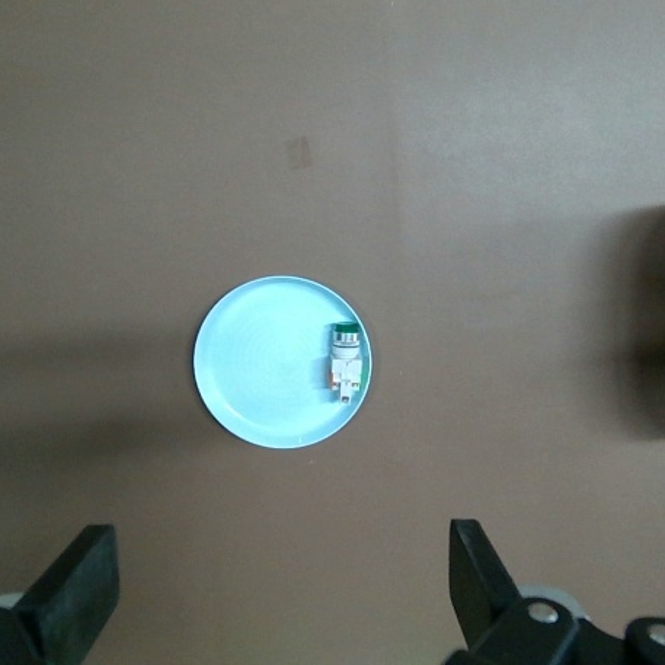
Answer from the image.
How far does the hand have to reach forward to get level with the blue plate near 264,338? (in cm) Something like 43.3 cm.
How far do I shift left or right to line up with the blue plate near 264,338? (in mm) 51 mm left, roughly.
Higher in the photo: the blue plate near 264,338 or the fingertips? The blue plate near 264,338 is higher in the photo.
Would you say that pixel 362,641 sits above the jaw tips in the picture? No.
